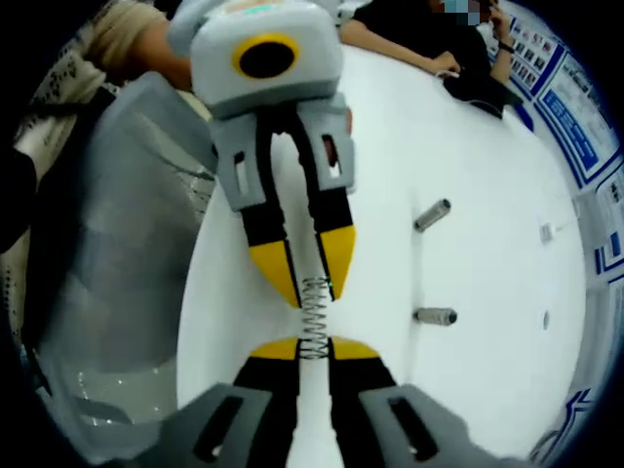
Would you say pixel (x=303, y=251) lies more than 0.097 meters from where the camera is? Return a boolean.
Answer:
true
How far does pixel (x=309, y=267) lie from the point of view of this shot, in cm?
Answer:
Its depth is about 19.3 centimeters.
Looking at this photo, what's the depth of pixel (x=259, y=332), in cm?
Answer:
17.2 centimeters or so.
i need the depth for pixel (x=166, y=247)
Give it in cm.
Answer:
The depth is 21.3 centimeters.
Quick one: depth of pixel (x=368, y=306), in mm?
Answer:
Estimated at 183 millimeters.
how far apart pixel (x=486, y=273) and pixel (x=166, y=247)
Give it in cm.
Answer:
roughly 41.4 centimeters
